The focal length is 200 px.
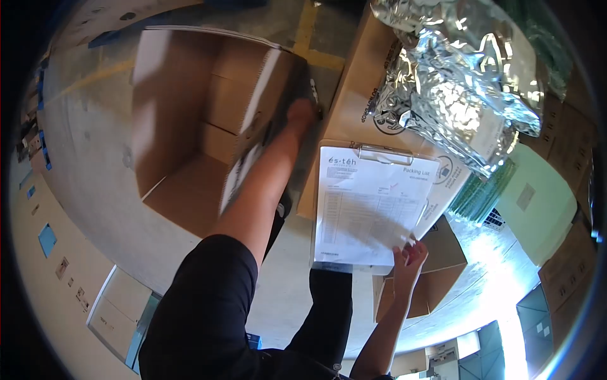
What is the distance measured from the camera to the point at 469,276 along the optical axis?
3.752 feet

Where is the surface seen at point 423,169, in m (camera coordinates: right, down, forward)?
(0.202, -0.038, 0.295)

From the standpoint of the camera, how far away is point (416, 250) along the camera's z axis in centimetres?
39.8

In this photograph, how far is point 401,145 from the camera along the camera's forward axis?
0.281 m

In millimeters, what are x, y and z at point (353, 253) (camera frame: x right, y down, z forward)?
(109, 146, 435)

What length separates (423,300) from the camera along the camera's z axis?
2.735ft

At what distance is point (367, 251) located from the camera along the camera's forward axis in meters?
0.426

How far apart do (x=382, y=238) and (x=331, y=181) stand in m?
0.182

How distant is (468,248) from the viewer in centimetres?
99.2

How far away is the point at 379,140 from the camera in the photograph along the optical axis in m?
0.286

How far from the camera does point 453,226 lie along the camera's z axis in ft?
2.873

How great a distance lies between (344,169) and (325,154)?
0.041 m

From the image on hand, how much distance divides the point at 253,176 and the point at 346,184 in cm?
15.9

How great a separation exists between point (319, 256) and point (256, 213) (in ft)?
0.853

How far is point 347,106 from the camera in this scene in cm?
27.1

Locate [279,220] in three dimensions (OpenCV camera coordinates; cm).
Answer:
(-11.0, 11.6, 75.8)

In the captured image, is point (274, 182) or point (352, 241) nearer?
point (274, 182)

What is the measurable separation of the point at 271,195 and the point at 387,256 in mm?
325

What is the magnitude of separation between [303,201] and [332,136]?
0.453 feet
